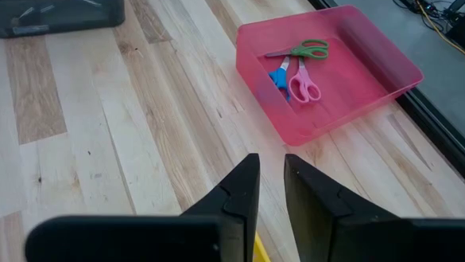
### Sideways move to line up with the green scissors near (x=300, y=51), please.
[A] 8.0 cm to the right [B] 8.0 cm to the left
[A] 8.0 cm to the right

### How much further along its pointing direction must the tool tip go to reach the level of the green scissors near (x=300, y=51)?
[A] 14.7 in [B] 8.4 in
[A] 14.7 in

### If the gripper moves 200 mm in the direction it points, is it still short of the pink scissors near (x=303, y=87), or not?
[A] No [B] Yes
[B] Yes

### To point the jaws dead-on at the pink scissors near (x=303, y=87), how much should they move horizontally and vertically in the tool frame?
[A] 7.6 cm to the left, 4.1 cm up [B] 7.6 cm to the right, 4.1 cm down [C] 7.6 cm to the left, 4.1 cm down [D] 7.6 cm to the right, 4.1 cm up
[B] 7.6 cm to the right, 4.1 cm down

